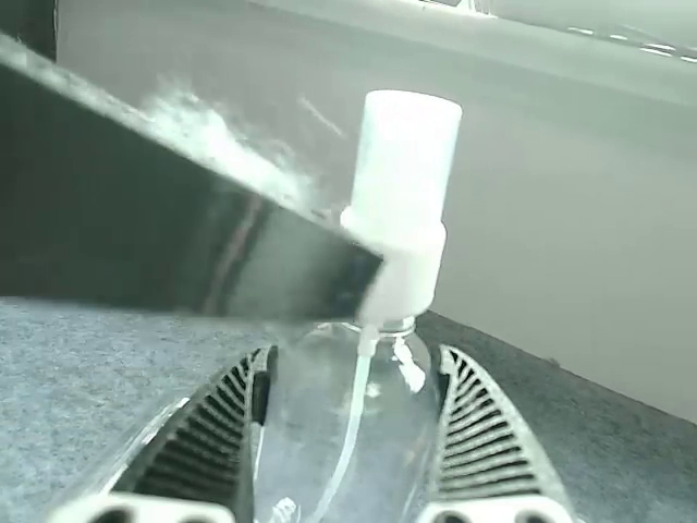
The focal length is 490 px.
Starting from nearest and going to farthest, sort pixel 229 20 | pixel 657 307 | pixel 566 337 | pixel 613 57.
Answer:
pixel 613 57, pixel 657 307, pixel 566 337, pixel 229 20

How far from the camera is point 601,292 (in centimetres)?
43.2

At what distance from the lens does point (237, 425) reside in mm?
92

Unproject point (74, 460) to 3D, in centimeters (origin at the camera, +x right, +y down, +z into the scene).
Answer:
(-14.8, 10.2, 25.3)

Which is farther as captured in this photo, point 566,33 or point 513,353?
point 513,353

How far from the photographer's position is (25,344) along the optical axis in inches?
12.67

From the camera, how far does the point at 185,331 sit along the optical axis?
37.5cm

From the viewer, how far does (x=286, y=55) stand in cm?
49.9

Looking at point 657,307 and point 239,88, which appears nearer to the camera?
point 657,307

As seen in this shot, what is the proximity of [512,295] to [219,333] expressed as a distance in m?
0.269

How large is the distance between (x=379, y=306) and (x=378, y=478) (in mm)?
38

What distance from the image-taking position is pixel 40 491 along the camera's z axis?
0.765 feet

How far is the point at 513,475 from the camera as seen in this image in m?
0.082

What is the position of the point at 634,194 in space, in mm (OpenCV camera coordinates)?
(222, -55, 402)

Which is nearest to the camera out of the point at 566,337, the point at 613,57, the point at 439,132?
the point at 439,132

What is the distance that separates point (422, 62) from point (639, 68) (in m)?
0.176

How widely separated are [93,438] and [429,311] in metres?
0.321

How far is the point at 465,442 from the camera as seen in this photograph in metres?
0.091

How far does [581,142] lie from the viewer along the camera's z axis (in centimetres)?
40.8

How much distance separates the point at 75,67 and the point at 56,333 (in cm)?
44.3

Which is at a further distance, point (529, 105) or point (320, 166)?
point (320, 166)

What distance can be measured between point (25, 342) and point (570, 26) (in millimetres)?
458

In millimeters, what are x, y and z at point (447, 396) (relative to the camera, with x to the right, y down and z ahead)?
(18, 28, 104)
